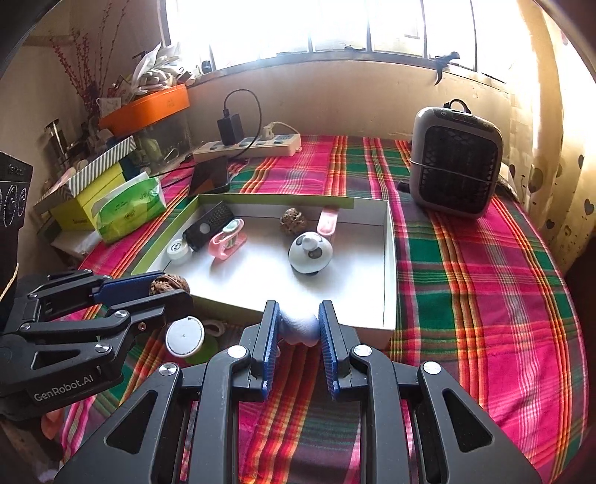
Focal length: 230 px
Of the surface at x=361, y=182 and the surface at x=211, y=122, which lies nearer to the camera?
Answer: The surface at x=361, y=182.
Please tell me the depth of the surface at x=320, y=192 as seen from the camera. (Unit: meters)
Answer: Approximately 0.316 m.
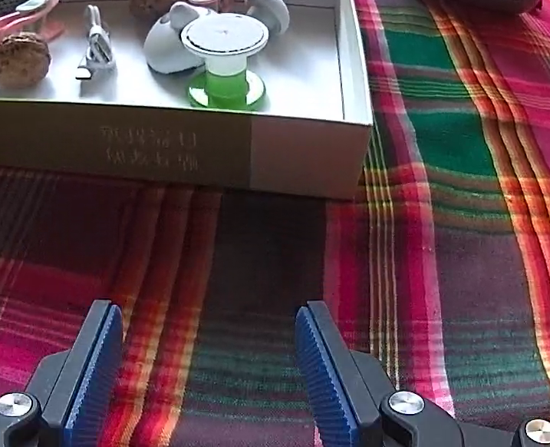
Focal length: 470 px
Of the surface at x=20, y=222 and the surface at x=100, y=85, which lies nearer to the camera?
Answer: The surface at x=20, y=222.
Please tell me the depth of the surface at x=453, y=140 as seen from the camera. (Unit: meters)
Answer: Approximately 0.192 m.
